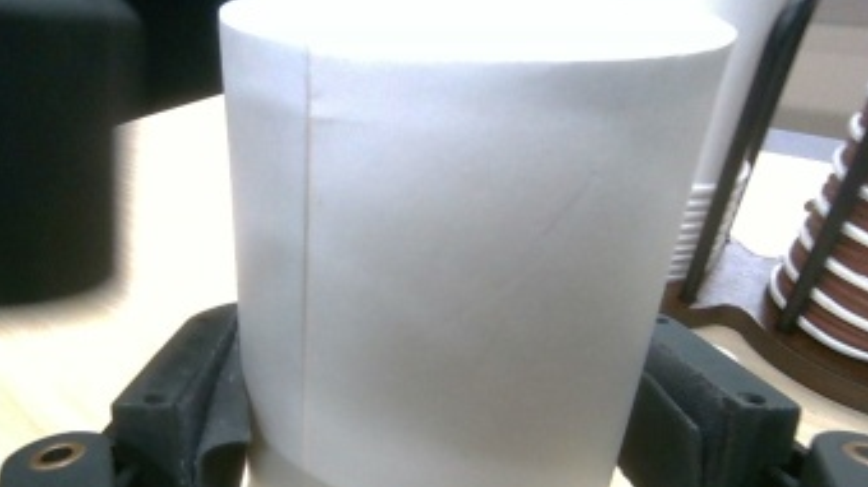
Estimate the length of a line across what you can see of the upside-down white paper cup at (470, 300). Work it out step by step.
Physical size: about 5.0 cm
Edges: (238, 300), (659, 300)
Size in the image = 659 - 238 = 421 px
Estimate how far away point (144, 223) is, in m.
0.36
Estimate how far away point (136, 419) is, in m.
0.07
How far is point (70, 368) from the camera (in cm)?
24.6
